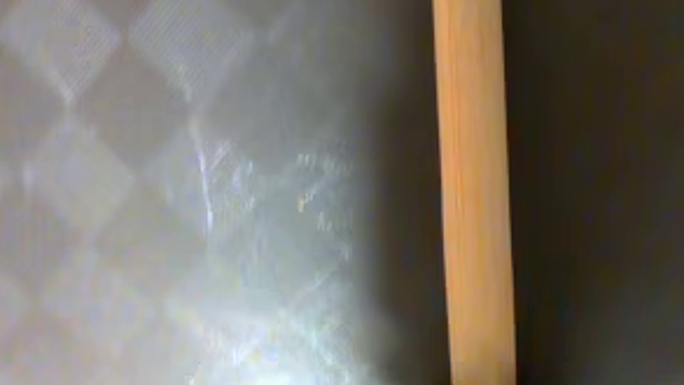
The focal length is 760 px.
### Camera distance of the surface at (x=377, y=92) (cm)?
9.0cm

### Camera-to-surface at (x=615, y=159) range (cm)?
8.4cm

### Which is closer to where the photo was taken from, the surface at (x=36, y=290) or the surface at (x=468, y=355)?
the surface at (x=468, y=355)

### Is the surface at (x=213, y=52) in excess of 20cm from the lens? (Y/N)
N

